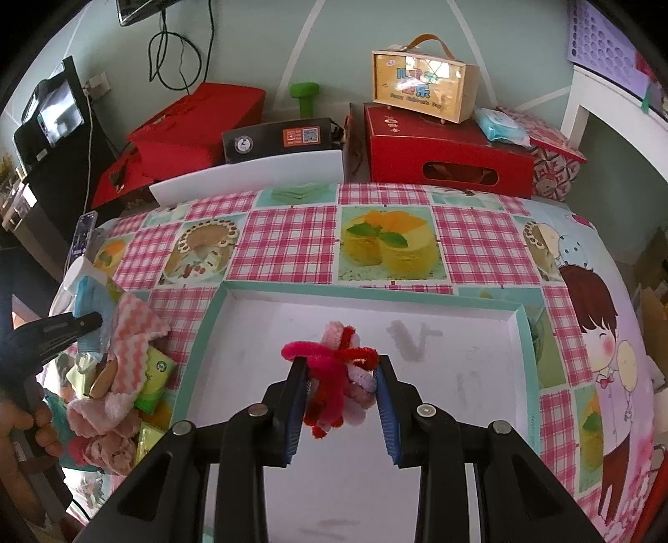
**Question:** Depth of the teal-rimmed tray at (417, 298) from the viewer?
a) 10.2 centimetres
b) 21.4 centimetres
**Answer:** b)

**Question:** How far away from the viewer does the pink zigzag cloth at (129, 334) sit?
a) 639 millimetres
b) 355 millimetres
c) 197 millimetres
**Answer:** c)

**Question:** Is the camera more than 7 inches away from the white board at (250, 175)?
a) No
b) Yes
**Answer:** b)

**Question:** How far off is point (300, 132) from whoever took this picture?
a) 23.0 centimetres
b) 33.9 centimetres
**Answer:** b)

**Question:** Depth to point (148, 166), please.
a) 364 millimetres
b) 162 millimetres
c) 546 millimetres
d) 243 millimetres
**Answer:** a)

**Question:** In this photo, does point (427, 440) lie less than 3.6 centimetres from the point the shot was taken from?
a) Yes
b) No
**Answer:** b)

